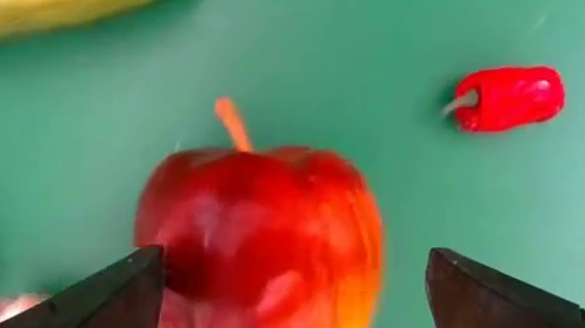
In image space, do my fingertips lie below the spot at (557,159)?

Yes

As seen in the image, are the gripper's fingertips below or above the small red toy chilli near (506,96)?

Below

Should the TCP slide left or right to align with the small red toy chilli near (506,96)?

Right

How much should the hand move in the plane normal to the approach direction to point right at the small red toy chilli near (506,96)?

Right 9.0 cm / up 3.3 cm

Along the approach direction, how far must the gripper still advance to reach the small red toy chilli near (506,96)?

7.2 cm

